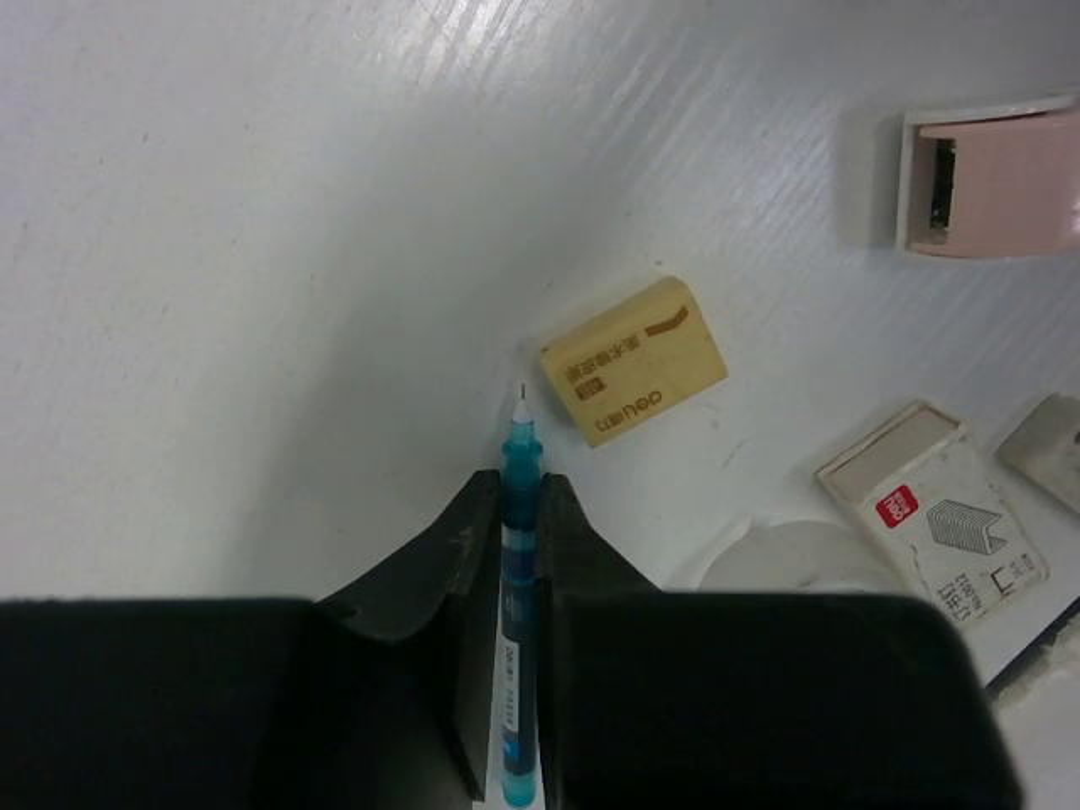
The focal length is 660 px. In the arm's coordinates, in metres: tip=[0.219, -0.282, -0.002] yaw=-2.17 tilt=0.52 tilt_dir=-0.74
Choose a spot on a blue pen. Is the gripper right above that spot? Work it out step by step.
Blue pen: pixel (523, 451)
Where the gripper would land: (518, 485)
Offset right in the image ≈ 0.002 m
Offset up in the image ≈ 0.011 m
Image right, in the arm's axes = (cos(yaw), sin(yaw)) = (cos(-2.17), sin(-2.17)) = (-0.564, -0.826)
Image up, in the arm's axes = (-sin(yaw), cos(yaw)) = (0.826, -0.564)
Move = offset right * image right + offset up * image up = 0.002 * (-0.564, -0.826) + 0.011 * (0.826, -0.564) = (0.008, -0.008) m
New position = tip + move = (0.219, -0.282) + (0.008, -0.008) = (0.227, -0.290) m
Length of the move = sqrt(0.008^2 + (-0.008)^2) = 0.011 m
Lined up (within 0.02 m)? 0.011 < 0.02, so yes
